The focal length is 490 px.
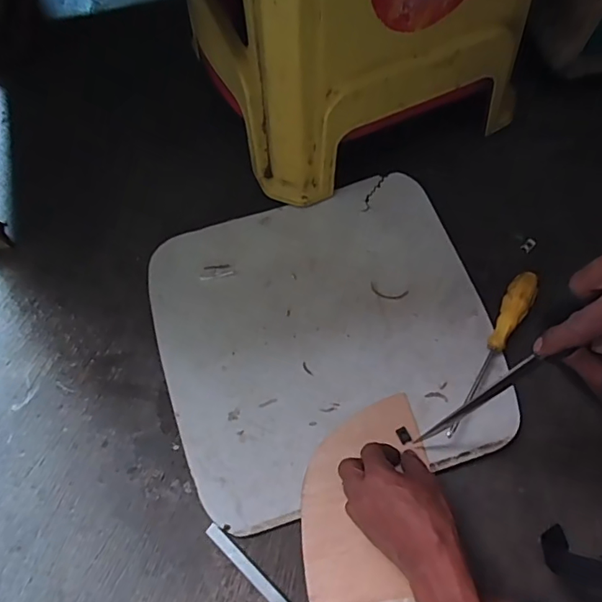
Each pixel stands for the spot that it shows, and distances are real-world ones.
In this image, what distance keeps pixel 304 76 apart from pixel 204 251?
24.3cm

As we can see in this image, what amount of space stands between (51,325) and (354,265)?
1.278ft

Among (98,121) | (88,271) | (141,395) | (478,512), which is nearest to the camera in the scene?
(478,512)

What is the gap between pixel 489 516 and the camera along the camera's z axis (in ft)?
1.716

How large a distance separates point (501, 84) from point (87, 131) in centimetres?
59.4

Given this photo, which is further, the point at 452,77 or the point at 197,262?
the point at 197,262

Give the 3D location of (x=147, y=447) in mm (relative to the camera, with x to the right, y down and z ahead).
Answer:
(-178, 169, 562)

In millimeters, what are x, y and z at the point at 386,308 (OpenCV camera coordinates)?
(105, 9, 591)

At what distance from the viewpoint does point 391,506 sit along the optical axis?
0.439 meters

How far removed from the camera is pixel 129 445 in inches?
22.18

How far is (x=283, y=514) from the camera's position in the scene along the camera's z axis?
1.725 feet

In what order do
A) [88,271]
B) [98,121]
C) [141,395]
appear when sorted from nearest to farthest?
[141,395], [88,271], [98,121]

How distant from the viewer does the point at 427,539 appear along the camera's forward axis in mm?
413

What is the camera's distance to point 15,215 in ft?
2.219

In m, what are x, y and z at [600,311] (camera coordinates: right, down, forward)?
(0.201, 0.007, 0.327)

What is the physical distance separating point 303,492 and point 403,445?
0.390 feet

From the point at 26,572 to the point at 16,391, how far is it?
0.199 metres

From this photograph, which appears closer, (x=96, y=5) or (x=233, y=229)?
(x=233, y=229)

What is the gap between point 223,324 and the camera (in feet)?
1.947

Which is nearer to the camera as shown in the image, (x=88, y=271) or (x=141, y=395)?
(x=141, y=395)

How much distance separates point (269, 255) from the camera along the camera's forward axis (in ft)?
2.023

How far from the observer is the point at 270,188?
63.6cm

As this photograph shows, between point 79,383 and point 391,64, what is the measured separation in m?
0.504
